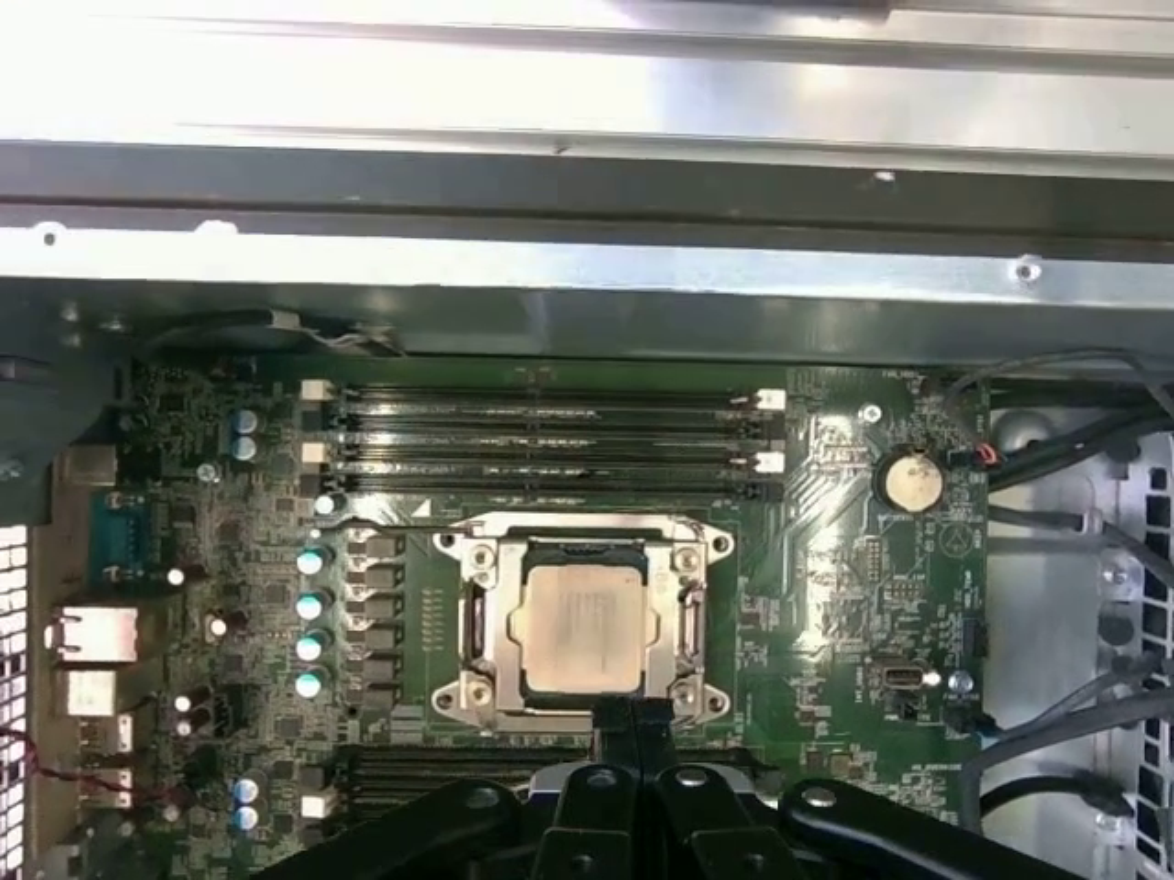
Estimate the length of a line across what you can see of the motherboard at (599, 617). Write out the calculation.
Real size ≈ 30.3 cm
Edge pixels: (55, 617), (982, 617)
Size in the image = 982 − 55 = 927 px
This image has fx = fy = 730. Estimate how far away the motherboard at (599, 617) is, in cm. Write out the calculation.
Distance = focal length × real size / size in the image = 730 × 30.3 / 927 = 23.9 cm
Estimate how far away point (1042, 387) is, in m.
0.27
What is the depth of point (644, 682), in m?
0.24
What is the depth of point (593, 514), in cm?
25.0
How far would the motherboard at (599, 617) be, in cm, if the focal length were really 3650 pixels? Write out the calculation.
Distance = focal length × real size / size in the image = 3650 × 30.3 / 927 = 119.3 cm
